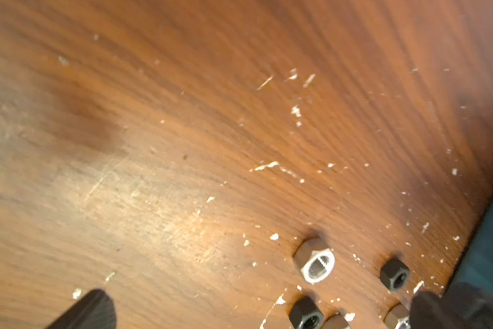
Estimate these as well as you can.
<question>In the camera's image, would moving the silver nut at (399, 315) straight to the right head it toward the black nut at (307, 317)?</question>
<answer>No</answer>
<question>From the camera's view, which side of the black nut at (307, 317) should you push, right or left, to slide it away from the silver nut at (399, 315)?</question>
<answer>Right</answer>
